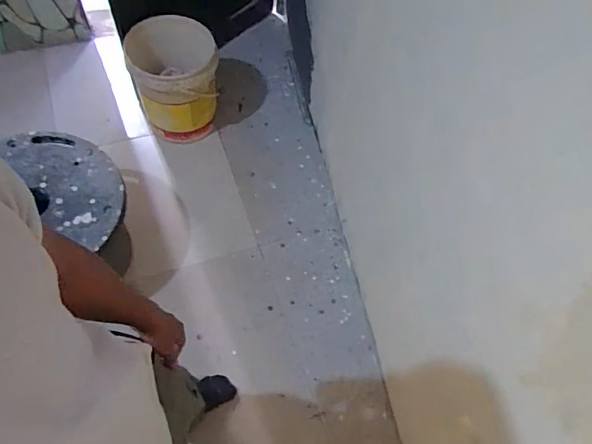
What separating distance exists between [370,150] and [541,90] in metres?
0.67

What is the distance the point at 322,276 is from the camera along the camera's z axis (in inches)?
63.91

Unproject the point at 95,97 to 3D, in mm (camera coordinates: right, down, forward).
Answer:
(-874, -542, 2056)

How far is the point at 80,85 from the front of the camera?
2037mm

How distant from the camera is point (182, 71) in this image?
1.56 meters

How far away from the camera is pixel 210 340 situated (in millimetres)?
1497

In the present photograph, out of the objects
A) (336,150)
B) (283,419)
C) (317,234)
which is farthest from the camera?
(336,150)

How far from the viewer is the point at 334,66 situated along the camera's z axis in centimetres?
203.8

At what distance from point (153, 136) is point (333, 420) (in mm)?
1234

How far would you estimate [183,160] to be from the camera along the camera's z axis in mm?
1768

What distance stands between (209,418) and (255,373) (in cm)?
18.9

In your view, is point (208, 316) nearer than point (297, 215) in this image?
Yes

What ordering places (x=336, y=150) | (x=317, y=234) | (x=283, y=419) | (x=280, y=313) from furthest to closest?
1. (x=336, y=150)
2. (x=317, y=234)
3. (x=280, y=313)
4. (x=283, y=419)

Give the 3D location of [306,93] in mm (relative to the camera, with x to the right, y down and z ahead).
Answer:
(47, -558, 2020)

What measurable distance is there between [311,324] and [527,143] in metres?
1.11

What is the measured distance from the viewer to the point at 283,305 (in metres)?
1.57

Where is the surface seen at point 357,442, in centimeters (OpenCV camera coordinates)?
(18.4, 66.0, 137.0)

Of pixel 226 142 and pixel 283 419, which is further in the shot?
pixel 226 142

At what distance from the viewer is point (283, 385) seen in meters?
1.46

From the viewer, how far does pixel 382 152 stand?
1950mm

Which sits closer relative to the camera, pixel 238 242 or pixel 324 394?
pixel 324 394

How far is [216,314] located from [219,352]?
0.12 metres

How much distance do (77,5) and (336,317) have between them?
1.60m
